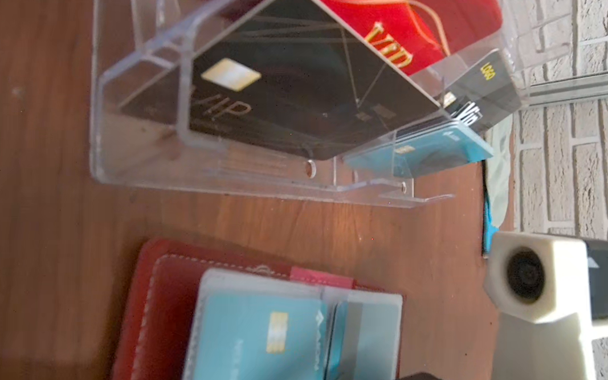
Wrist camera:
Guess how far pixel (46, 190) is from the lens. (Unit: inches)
about 3.5 inches
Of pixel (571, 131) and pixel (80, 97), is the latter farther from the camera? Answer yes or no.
no
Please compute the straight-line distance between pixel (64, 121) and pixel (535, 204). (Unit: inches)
about 30.4 inches
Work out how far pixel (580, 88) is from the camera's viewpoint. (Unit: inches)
about 26.2 inches
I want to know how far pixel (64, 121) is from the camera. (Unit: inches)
about 3.6 inches
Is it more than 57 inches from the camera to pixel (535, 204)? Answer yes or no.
no
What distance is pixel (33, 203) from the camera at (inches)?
about 3.4 inches
